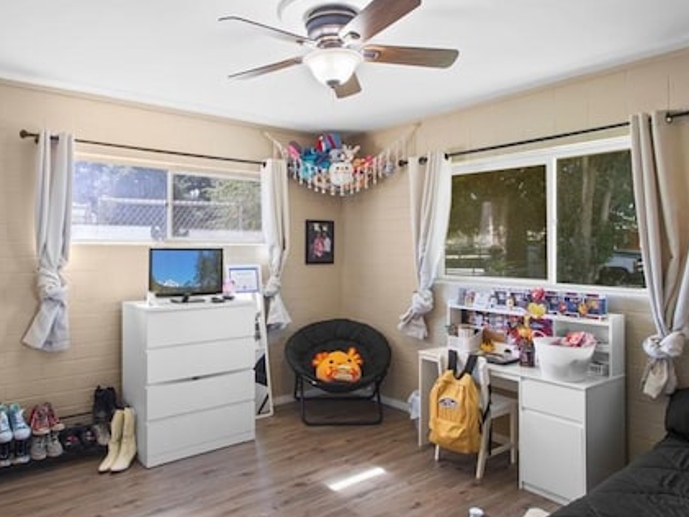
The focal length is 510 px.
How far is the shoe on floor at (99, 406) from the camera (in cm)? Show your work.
Edges: (100, 385), (99, 422)
Physical size parallel to the image plane ≈ 27.1 cm
Apparent size = √((100 − 99)² + (422 − 385)²) = 37 px
Distance = focal length × physical size / apparent size = 510 × 27.1 / 37 = 373.5 cm
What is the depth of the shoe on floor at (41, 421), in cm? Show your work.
Edges: (38, 404), (41, 436)
Physical size parallel to the image plane ≈ 21.0 cm
Apparent size = √((41 − 38)² + (436 − 404)²) = 32 px
Distance = focal length × physical size / apparent size = 510 × 21.0 / 32 = 334.7 cm
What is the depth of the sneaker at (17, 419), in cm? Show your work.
Edges: (13, 402), (24, 440)
Physical size parallel to the image plane ≈ 25.5 cm
Apparent size = √((24 − 13)² + (440 − 402)²) = 40 px
Distance = focal length × physical size / apparent size = 510 × 25.5 / 40 = 325.1 cm
